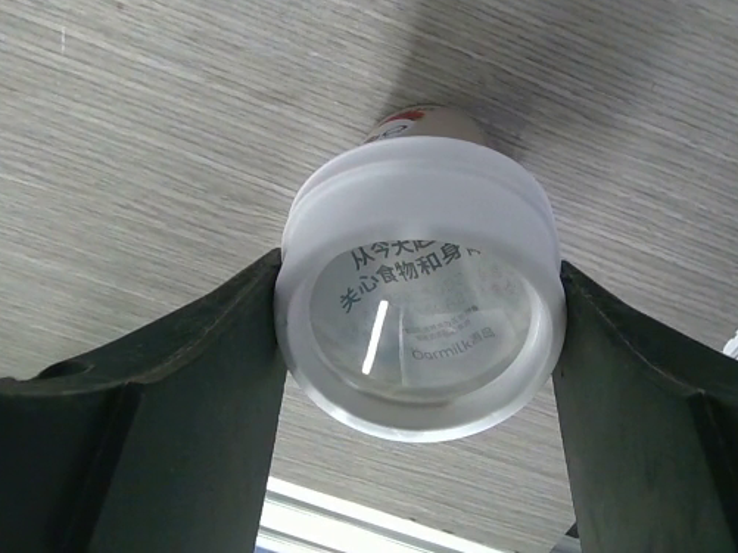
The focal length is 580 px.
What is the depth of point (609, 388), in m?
0.096
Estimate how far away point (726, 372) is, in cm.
7.6
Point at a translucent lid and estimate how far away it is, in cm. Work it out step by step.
Pixel: (422, 286)
Opposite edges: (403, 441), (442, 133)
Size in pixels = √((442 − 403)² + (441 − 133)²) = 310 px
Actual size ≈ 6.9 cm
Distance = focal length × actual size ÷ size in pixels = 580 × 6.9 ÷ 310 = 12.9 cm
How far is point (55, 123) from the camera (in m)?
0.199
